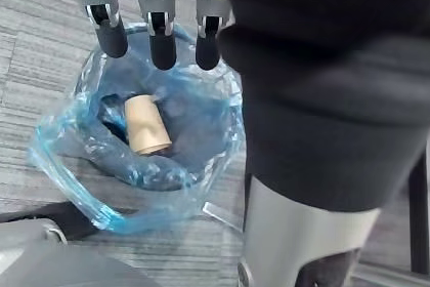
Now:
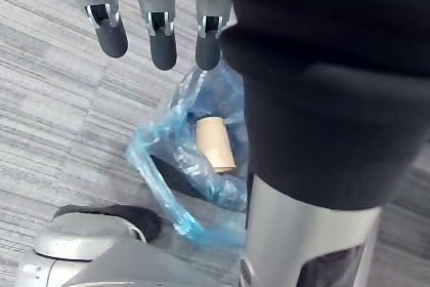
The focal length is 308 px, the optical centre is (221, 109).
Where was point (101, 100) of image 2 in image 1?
[13, 96]
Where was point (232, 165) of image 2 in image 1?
[168, 141]
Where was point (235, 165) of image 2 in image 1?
[171, 141]
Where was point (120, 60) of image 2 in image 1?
[28, 49]
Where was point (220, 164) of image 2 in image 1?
[154, 143]
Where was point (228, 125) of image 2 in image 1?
[157, 102]
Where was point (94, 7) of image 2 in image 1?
on the gripper
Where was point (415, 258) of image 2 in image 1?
hidden
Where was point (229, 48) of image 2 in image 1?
on the gripper
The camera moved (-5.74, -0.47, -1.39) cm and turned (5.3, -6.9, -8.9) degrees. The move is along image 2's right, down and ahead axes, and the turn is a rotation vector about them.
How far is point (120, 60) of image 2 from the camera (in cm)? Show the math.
In image 1: (28, 49)
Lens distortion: small
With the camera's turn undone = (28, 49) rotated by (-5.3, 6.9, 8.9) degrees = (87, 57)
Shift in x = 87 - 120 = -33 px
Pixels from centre = 87 - 221 = -134 px
Depth = (focal length · move right - pixels from centre · move ahead) / shift = (308 · (-5.74) - (-134) · (-1.39)) / (-33) = (-1767.92 - 186.26) / (-33) = -1954.18 / (-33) = 59.2 cm
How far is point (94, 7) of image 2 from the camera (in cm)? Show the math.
In image 1: it moves with the camera, so can't triangulate
Depth by eye ≈ 14.1 cm
